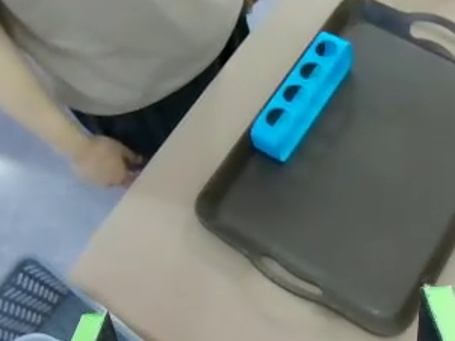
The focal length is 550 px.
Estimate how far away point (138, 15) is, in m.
0.654
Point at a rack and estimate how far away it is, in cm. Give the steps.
Pixel: (304, 97)
Edge pixels: (262, 153), (345, 39)
Apparent span = sqrt((345 - 262)^2 + (153 - 39)^2) = 141 px
Real span ≈ 17.9 cm
Distance from the camera = focal length * real span / apparent span = 550 * 17.9 / 141 = 69.8 cm
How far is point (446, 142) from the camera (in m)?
0.648
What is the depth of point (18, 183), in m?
1.819
